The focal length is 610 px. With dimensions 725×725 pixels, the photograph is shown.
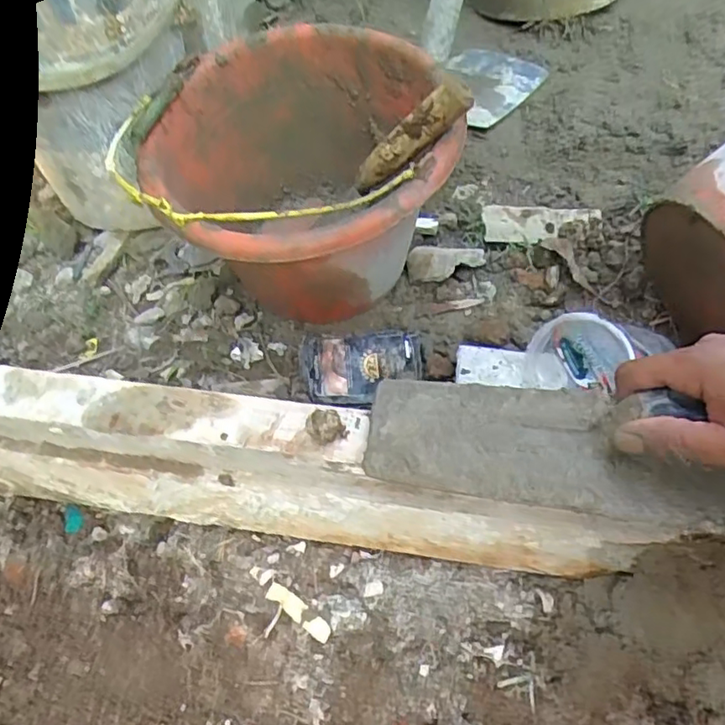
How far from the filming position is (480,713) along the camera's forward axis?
1.555 feet

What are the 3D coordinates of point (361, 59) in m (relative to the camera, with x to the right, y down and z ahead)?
(-0.001, -0.328, 0.657)

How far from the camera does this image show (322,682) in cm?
48.5

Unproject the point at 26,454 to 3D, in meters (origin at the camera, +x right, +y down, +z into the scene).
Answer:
(-0.251, 0.069, 0.454)

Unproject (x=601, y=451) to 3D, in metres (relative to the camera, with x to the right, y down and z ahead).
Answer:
(0.144, 0.053, 0.366)

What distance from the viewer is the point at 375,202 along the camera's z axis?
1.560 ft

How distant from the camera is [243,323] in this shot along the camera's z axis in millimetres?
671

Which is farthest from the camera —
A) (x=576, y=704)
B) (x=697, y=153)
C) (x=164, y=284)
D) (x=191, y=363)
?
(x=697, y=153)

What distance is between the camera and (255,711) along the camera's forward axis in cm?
49.7

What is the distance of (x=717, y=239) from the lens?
47.6cm

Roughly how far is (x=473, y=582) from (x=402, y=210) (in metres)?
0.299

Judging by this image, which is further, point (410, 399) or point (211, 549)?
point (211, 549)

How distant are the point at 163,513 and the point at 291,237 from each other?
247 mm

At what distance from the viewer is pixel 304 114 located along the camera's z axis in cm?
70.5

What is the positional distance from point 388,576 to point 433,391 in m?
0.161

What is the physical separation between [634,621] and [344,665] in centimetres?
21.8

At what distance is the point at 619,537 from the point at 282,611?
0.853ft

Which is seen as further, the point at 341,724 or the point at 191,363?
the point at 191,363

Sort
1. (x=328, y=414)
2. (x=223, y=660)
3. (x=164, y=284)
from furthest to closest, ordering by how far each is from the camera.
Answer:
(x=164, y=284), (x=223, y=660), (x=328, y=414)

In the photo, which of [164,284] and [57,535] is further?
[164,284]

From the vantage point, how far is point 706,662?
415mm

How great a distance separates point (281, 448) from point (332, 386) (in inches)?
6.75

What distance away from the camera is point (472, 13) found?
1.358 metres
